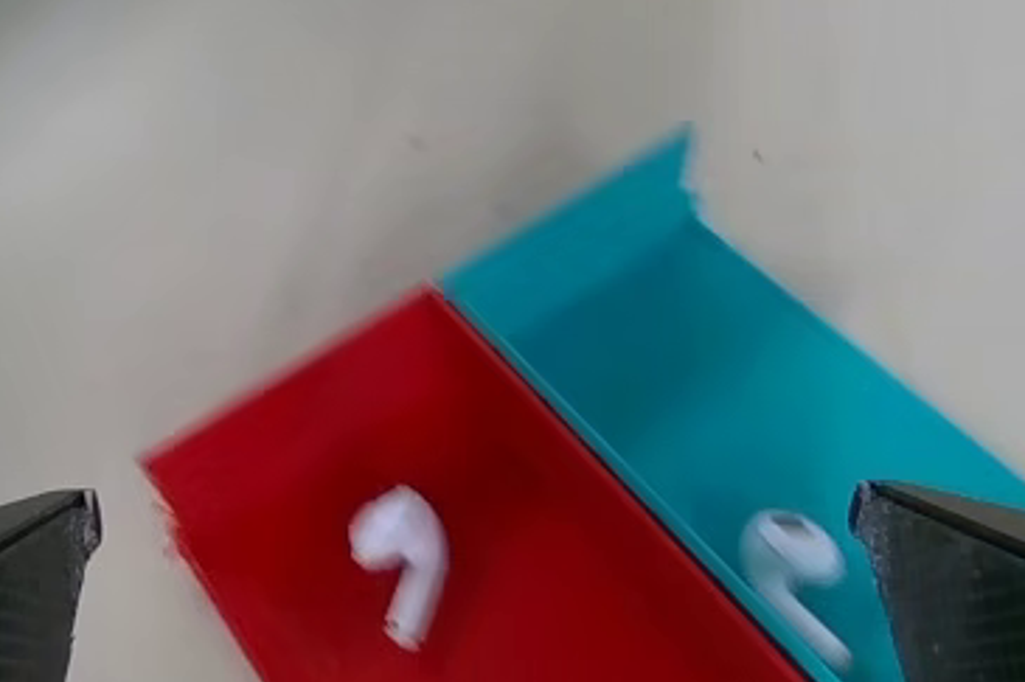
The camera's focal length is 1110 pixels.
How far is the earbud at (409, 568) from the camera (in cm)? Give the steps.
Real size ~ 2.7 cm
Endpoints: (378, 498), (432, 618)
Size in the image = sqrt((432 - 378)**2 + (618 - 498)**2) = 132 px
Distance from the camera = focal length * real size / size in the image = 1110 * 2.7 / 132 = 22.7 cm
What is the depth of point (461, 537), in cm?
24.4
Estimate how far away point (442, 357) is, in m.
0.251
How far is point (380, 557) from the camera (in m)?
0.230
